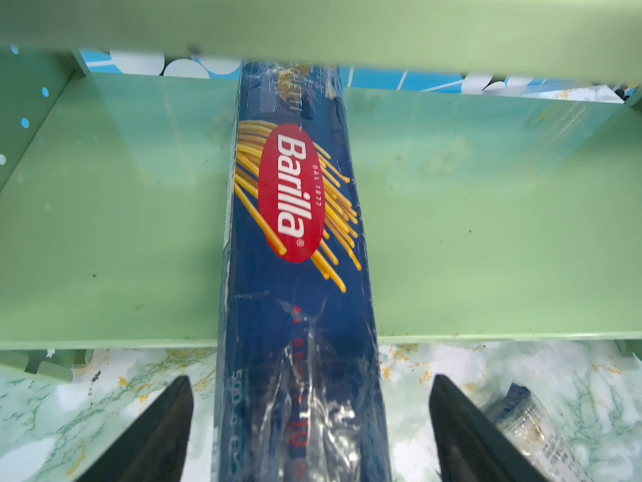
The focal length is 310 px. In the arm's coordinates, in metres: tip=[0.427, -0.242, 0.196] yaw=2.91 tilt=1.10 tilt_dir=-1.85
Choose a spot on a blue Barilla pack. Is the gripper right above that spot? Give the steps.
Blue Barilla pack: pixel (295, 195)
Where the gripper would land: (300, 397)
Gap right in the picture ≈ -0.003 m
Gap up in the picture ≈ 0.079 m
Picture right, in the arm's axes = (cos(yaw), sin(yaw)) = (cos(2.91), sin(2.91)) = (-0.973, 0.230)
Picture up, in the arm's axes = (-sin(yaw), cos(yaw)) = (-0.230, -0.973)
Move = gap right * picture right + gap up * picture up = -0.003 * (-0.973, 0.230) + 0.079 * (-0.230, -0.973) = (-0.015, -0.078) m
New position = tip + move = (0.427, -0.242) + (-0.015, -0.078) = (0.412, -0.320) m
Length of the move = sqrt((-0.015)^2 + (-0.078)^2) = 0.079 m
Lined up (within 0.02 m)? 0.079 >= 0.02, so no
